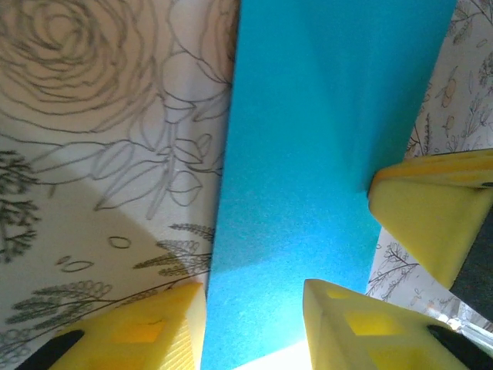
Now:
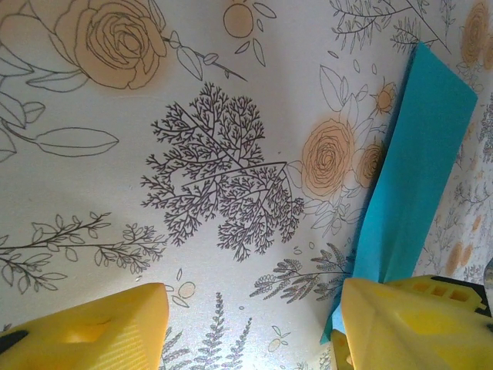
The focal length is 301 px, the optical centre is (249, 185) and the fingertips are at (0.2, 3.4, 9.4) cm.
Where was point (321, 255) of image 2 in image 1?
[166, 251]
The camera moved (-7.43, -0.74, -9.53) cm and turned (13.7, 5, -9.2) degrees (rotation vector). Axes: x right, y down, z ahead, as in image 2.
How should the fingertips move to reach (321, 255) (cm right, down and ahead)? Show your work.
Match in image 1: (166, 251)
Lens distortion: small
Corrected for the turn = (166, 251) rotated by (-13.7, -5, 9.2) degrees = (112, 317)
Shift in x = 112 - 321 = -209 px
Pixels from centre = 112 - 249 = -137 px
Depth = (focal length × move right - pixels from centre × move ahead) / shift = (301 × (-7.43) - (-137) × (-9.53)) / (-209) = (-2236.43 - 1305.61) / (-209) = -3542.04 / (-209) = 16.9 cm
Right of the camera = (x - centre x) × depth / focal length = (321 - 249) × 16.9 / 301 = 4.0 cm
Down from the camera = (y - centre y) × depth / focal length = (255 - 185) × 16.9 / 301 = 3.9 cm
Offset = (right, down, depth) - fingertips = (4.0, 3.9, 16.9) - (0.2, 3.4, 9.4) = (3.8, 0.5, 7.5) cm
Between the fingers? no
